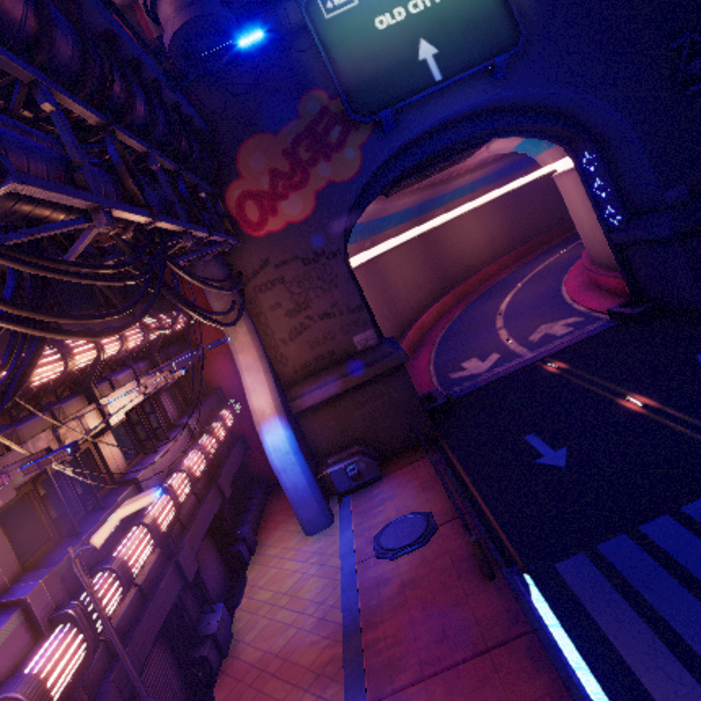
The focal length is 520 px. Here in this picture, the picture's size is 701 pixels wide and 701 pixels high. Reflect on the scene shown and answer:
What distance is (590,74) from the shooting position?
68.0 feet

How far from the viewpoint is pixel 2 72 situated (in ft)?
25.1

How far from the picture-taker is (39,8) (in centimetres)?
751

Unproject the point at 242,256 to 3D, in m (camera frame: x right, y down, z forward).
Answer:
(-4.57, -3.99, 21.40)

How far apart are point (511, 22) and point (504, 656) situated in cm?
2114

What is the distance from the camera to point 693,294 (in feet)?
73.2

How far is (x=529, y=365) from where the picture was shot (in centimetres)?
2610

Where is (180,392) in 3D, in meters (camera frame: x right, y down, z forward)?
(-6.89, 1.58, 21.07)

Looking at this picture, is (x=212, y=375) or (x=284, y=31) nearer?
(x=284, y=31)

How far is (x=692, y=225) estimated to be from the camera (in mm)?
21197

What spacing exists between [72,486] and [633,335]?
22672mm

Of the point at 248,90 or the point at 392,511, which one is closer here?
the point at 392,511

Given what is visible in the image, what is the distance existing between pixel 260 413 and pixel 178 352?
540 centimetres

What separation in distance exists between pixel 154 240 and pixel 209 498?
31.8 ft

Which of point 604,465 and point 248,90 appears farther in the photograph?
point 248,90

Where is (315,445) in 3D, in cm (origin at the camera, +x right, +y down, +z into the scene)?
(-151, 387, 2237)

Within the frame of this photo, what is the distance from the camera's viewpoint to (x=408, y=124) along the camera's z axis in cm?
2077

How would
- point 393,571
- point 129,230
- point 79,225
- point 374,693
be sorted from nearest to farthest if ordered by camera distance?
1. point 79,225
2. point 129,230
3. point 374,693
4. point 393,571

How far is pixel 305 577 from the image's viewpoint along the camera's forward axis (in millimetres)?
16837

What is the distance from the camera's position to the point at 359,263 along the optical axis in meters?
39.0

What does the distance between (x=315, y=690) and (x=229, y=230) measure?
15.1 metres

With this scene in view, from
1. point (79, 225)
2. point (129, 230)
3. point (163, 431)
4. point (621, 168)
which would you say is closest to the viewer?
point (79, 225)

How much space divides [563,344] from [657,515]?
14655mm
